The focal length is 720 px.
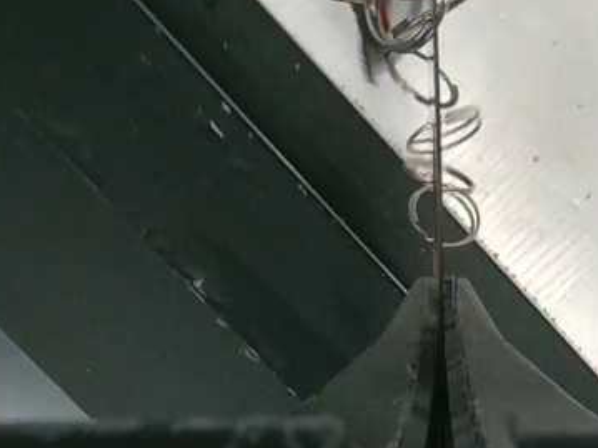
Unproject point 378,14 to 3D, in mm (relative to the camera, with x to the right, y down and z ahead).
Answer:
(32, -84, 286)

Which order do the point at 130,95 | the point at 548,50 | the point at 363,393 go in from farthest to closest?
the point at 130,95 → the point at 548,50 → the point at 363,393

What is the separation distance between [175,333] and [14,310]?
6.4cm

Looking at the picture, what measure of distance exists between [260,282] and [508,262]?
0.338ft

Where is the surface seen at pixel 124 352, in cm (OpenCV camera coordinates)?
(-6.8, 5.2, 31.3)

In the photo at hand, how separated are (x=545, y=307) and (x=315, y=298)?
9.7 cm

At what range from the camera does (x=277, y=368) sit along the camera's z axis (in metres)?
0.308

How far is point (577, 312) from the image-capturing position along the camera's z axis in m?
0.291

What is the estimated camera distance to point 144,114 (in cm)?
30.3

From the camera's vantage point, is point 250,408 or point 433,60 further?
point 250,408

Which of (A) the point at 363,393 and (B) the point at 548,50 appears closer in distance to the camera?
(A) the point at 363,393

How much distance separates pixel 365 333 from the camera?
302 mm

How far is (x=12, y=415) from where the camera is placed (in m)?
0.320

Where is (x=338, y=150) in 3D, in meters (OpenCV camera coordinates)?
(0.017, -0.030, 0.298)

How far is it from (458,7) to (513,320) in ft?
0.437

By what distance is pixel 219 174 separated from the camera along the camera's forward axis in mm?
302

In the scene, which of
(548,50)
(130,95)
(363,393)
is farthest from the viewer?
(130,95)

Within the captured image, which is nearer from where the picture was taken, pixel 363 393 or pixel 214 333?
pixel 363 393

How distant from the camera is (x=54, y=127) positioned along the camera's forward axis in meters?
0.307

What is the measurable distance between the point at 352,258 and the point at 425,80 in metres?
0.079

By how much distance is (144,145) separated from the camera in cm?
30.4

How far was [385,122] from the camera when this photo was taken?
292 mm

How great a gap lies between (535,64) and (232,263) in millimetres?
149
